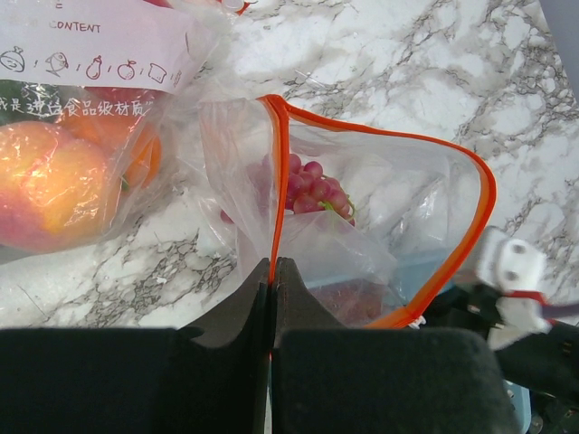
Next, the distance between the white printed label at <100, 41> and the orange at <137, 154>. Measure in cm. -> It comes to 7.4 centimeters.
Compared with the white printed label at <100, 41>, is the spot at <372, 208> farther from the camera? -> yep
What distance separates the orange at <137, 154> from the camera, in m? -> The depth is 0.250 meters.
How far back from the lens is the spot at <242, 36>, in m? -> It's roughly 0.357 meters from the lens.
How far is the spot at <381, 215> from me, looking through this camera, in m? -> 0.412 meters from the camera.
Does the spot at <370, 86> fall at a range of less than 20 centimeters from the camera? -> nope
